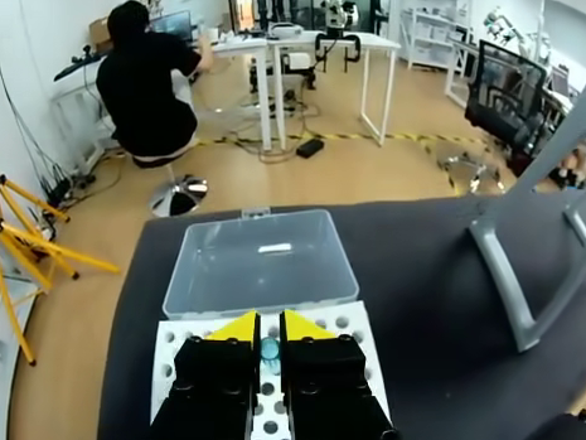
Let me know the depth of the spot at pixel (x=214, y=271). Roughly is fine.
Looking through the camera, the spot at pixel (x=214, y=271) is about 24 cm away.
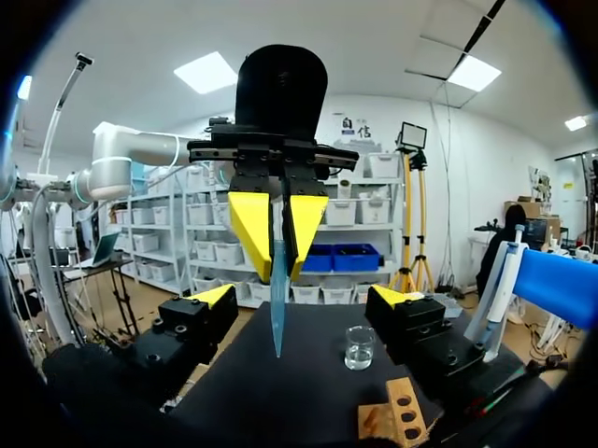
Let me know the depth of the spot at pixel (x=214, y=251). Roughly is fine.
Looking through the camera, the spot at pixel (x=214, y=251) is about 204 cm away.
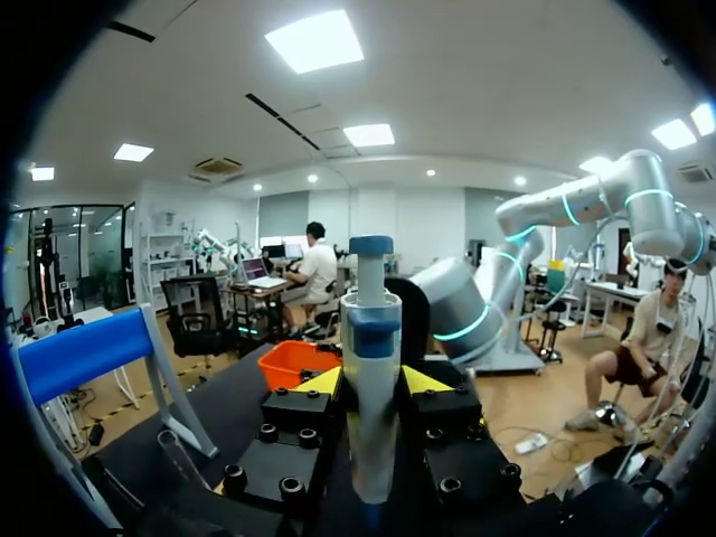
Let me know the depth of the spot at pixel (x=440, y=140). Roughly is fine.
Looking through the camera, the spot at pixel (x=440, y=140) is about 285 cm away.
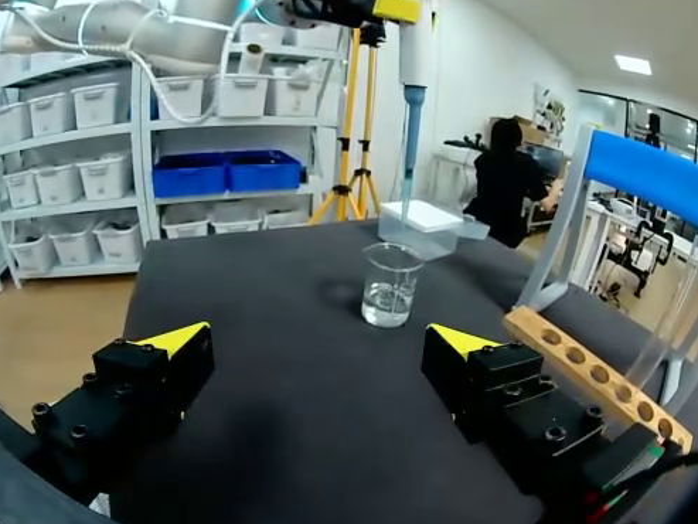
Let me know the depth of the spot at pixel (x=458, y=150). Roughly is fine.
Looking through the camera, the spot at pixel (x=458, y=150) is about 221 cm away.
